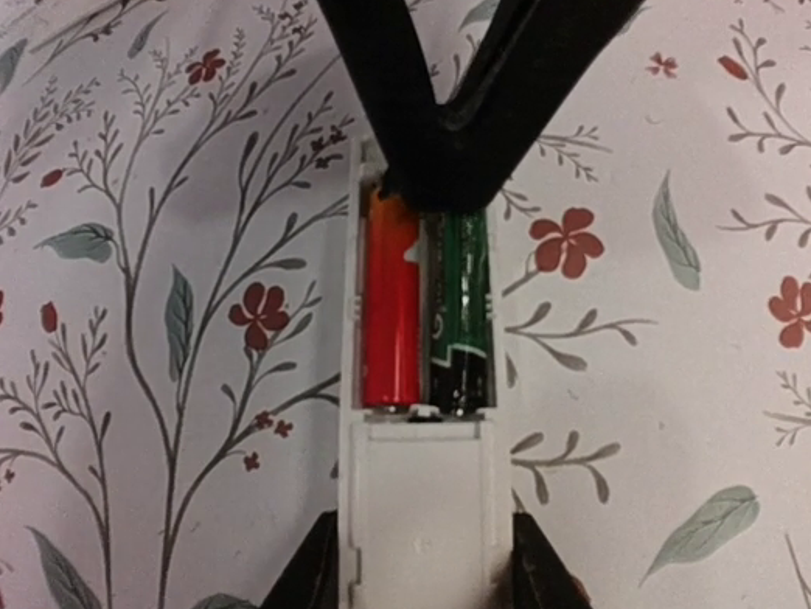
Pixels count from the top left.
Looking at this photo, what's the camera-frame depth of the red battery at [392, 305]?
Approximately 0.09 meters.

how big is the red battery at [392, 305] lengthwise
Approximately 0.04 meters.

